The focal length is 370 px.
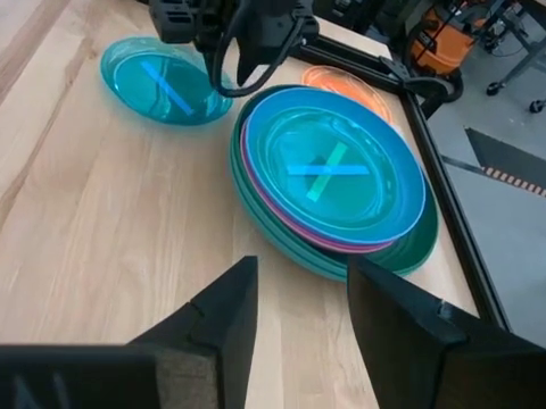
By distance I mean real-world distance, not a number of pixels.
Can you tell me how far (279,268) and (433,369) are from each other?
301 mm

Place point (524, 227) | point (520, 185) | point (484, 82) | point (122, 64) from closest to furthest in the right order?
1. point (122, 64)
2. point (524, 227)
3. point (520, 185)
4. point (484, 82)

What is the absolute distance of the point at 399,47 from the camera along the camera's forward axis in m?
2.766

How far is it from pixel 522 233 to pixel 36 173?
253.4cm

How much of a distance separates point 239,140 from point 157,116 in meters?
0.116

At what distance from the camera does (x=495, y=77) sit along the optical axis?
351.5cm

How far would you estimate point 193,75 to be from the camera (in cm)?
47.4

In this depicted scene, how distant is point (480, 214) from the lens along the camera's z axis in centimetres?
214.5

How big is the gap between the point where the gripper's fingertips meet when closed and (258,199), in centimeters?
22.3

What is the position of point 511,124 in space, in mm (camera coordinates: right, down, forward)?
(1938, -653, 3036)

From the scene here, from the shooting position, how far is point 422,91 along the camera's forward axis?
0.658 m

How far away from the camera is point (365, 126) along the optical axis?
1.377ft

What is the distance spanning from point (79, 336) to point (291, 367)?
6.63 inches

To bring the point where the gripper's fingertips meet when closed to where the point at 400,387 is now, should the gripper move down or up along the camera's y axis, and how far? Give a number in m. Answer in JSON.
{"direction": "down", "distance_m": 0.017}

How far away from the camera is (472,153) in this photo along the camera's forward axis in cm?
249.6

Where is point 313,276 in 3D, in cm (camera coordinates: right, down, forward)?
(4.0, 7.2, 37.0)

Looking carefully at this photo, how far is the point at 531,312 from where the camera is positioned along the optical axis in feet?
6.037

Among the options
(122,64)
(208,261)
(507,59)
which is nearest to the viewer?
(208,261)

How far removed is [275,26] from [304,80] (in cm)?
21.4

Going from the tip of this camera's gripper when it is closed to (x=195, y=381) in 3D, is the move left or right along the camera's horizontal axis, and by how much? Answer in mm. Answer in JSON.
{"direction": "left", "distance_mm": 18}

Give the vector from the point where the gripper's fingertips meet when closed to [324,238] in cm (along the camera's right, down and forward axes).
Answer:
(3.6, 1.0, 21.3)

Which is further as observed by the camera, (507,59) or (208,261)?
(507,59)

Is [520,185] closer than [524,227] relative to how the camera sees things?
No

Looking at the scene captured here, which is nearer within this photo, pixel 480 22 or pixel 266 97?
pixel 266 97

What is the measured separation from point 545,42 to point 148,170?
3.586 meters

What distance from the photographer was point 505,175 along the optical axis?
8.210 ft

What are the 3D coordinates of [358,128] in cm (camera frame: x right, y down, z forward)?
(9.6, -8.5, 41.8)
